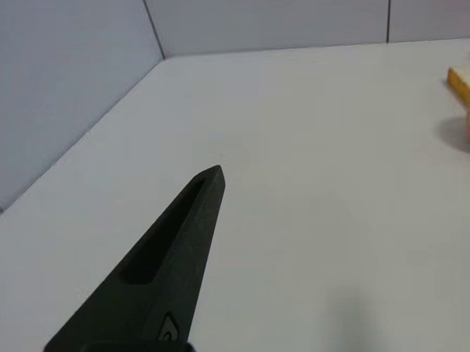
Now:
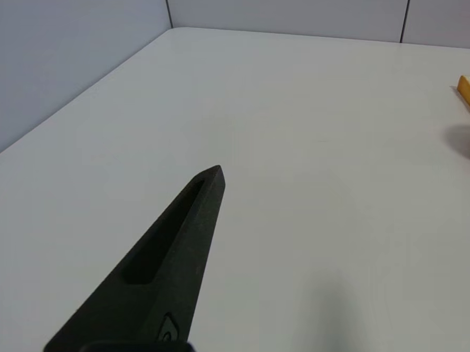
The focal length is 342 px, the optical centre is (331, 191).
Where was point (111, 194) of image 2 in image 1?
[120, 228]
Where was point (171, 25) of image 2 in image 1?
[163, 56]
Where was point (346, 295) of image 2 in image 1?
[351, 301]
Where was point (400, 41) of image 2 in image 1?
[387, 41]
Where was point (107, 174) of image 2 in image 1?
[115, 209]
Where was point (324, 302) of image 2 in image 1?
[329, 310]
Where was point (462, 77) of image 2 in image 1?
[451, 69]
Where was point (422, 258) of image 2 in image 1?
[423, 256]
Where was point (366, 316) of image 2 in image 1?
[372, 320]
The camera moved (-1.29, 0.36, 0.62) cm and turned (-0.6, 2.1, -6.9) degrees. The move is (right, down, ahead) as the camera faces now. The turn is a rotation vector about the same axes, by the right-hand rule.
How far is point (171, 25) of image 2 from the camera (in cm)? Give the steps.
Same point in image 1: (163, 56)
Lens distortion: small
With the camera's turn undone = (163, 56) rotated by (0.6, -2.1, 6.9) degrees = (165, 29)
Shift in x = 165 - 171 = -6 px, too small to triangulate
Estimated depth ≈ 57.4 cm
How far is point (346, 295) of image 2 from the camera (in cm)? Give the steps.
Same point in image 1: (351, 301)
Lens distortion: small
With the camera's turn undone = (351, 301) rotated by (0.6, -2.1, 6.9) degrees = (325, 298)
Shift in x = 325 - 346 = -21 px
Pixels from centre = 325 - 331 = -6 px
Depth = (focal length · move right - pixels from centre · move ahead) / shift = (342 · (-1.29) - (-6) · 0.62) / (-21) = (-441.18 - (-3.72)) / (-21) = -437.46 / (-21) = 20.8 cm
